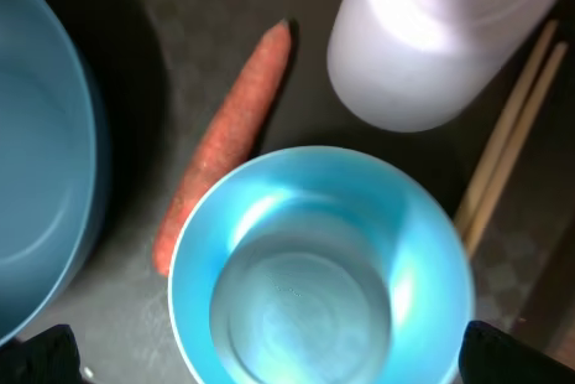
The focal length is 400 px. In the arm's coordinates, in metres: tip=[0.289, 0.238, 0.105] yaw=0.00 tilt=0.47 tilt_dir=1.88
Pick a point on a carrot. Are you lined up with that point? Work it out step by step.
Carrot: pixel (229, 138)
Spot straight below the gripper: (294, 282)
Gap right in the picture ≈ -0.029 m
Gap up in the picture ≈ 0.070 m
Picture right, in the arm's axes = (cos(yaw), sin(yaw)) = (cos(0.00), sin(0.00)) = (1.000, 0.000)
Picture up, in the arm's axes = (-sin(yaw), cos(yaw)) = (0.000, 1.000)
Move = gap right * picture right + gap up * picture up = -0.029 * (1.000, 0.000) + 0.070 * (0.000, 1.000) = (-0.029, 0.070) m
Goal = tip + move = (0.289, 0.238) + (-0.029, 0.070) = (0.260, 0.308) m
Distance to move = sqrt((-0.029)^2 + 0.070^2) = 0.076 m
Lined up (within 0.02 m)? 0.076 >= 0.02, so no
